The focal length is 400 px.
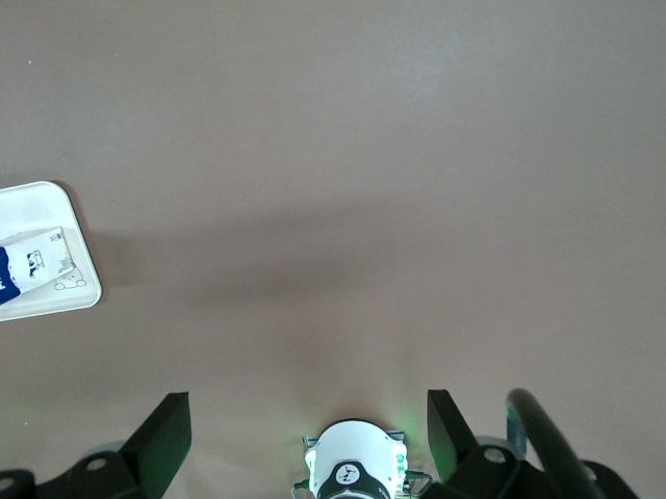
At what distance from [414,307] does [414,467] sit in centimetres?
33.3

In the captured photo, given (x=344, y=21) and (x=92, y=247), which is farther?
(x=92, y=247)

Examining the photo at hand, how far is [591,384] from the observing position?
67.7 centimetres

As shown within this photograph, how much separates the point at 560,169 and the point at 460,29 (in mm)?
243

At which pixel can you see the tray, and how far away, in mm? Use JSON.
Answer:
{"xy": [42, 204], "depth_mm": 649}

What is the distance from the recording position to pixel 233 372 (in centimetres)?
72.2

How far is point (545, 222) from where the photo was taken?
1.978ft

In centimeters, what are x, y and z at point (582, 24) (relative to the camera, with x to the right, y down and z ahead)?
(32.4, -29.8, 52.4)

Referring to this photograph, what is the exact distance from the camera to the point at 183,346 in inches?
28.12

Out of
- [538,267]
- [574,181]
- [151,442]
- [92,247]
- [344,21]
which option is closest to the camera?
[151,442]

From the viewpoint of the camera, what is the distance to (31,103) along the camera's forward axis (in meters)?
0.608

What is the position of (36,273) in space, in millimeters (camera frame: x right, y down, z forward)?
(-448, 34, 599)

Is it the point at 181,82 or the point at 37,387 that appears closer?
the point at 181,82

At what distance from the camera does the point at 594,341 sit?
65.3 cm

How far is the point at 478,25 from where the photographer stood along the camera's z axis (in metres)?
0.534

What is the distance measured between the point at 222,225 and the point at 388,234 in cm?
26.4

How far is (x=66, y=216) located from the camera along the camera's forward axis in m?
0.653

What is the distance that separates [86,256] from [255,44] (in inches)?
17.35
